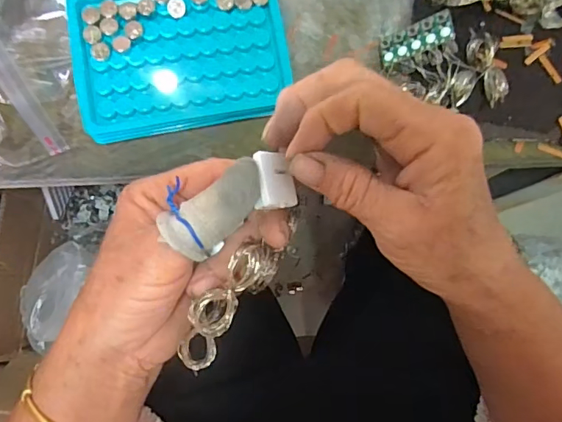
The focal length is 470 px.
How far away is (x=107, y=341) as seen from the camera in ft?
0.716

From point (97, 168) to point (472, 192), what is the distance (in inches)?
9.41

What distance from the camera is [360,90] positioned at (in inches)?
7.97

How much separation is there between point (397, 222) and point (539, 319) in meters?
0.093

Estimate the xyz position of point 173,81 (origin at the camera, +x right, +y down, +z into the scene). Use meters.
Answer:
(-0.068, -0.082, 0.298)

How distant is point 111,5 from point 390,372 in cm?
43.2

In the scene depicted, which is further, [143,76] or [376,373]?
[376,373]

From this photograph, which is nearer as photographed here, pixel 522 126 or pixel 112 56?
pixel 112 56

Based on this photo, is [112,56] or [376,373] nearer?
[112,56]

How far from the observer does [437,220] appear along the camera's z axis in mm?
200

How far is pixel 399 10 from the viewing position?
339 millimetres

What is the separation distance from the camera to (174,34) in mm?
305

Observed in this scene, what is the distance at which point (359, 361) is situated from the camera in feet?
1.670

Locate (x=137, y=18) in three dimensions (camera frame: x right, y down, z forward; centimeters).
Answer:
(-9.2, -12.3, 30.1)

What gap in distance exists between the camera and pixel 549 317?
0.231 m

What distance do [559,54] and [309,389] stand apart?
1.260 feet

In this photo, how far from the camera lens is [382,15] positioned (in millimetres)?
340

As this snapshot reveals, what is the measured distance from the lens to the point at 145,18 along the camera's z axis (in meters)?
0.302

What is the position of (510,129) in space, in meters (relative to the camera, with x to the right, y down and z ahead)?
(0.160, -0.056, 0.327)

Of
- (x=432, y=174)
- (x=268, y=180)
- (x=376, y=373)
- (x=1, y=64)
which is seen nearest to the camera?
(x=432, y=174)

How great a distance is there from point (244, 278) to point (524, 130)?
228mm

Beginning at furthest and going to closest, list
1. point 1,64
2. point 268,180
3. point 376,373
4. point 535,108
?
point 376,373 > point 535,108 > point 1,64 > point 268,180

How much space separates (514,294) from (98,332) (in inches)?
7.75
